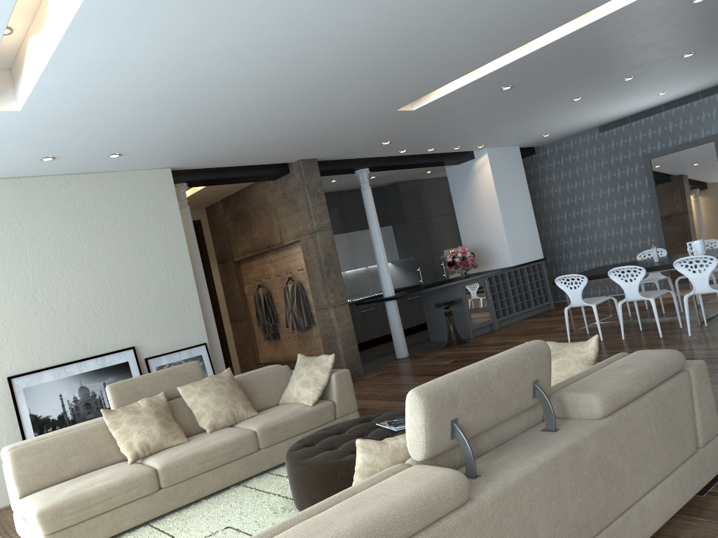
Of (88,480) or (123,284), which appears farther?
(123,284)

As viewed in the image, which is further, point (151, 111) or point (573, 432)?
point (151, 111)

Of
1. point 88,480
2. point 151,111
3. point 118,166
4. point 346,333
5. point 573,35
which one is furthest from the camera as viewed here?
point 346,333

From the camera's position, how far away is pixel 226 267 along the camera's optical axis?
10.2m

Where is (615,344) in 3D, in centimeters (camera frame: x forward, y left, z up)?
(689, -285, -84)

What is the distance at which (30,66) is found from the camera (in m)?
3.96

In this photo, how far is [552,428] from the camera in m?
2.50

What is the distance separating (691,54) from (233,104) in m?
5.23

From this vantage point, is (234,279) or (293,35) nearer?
(293,35)

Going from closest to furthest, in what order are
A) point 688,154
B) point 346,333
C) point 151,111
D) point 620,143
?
point 151,111 < point 346,333 < point 688,154 < point 620,143

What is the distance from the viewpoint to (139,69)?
4.08 m

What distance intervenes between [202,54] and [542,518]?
3398 millimetres

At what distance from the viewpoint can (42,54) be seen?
373 centimetres

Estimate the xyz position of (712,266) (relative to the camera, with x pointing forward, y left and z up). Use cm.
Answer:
(620, -353, 2)

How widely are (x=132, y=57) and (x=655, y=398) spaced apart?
3502 millimetres

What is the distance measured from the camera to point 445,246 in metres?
12.9

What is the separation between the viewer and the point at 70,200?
6287 mm

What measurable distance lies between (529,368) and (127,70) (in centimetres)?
318

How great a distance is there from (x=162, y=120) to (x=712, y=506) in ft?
15.4

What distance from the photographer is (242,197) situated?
9407mm

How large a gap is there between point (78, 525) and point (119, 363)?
2558mm

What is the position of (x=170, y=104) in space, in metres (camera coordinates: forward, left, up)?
(4.90, 1.49, 1.30)

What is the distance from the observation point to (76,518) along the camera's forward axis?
3922mm
